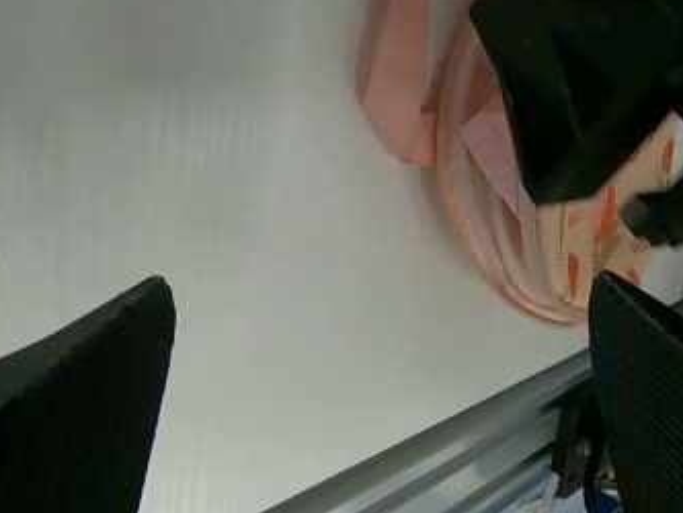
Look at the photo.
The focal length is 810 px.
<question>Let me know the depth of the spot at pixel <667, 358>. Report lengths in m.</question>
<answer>0.105 m.</answer>
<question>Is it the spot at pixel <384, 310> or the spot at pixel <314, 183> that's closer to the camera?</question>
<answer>The spot at pixel <314, 183>.</answer>
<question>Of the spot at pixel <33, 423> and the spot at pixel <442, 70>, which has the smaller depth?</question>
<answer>The spot at pixel <33, 423>.</answer>
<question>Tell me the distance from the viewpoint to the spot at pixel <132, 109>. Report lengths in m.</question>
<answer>0.220 m.</answer>
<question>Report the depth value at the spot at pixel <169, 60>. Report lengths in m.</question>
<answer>0.224 m.</answer>
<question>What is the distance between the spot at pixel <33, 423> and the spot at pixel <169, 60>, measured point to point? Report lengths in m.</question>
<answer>0.149 m.</answer>
